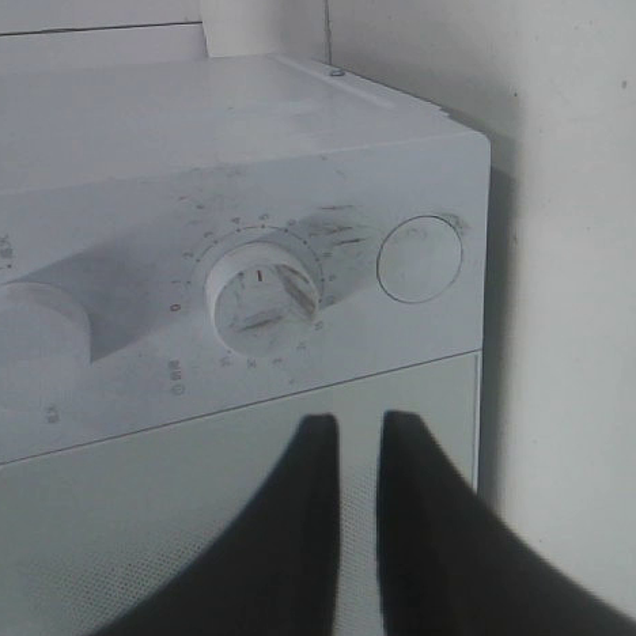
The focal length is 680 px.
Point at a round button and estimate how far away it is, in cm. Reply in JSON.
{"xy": [423, 252], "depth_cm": 25.6}
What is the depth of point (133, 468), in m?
0.251
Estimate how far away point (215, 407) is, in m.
0.253
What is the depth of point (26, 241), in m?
0.207
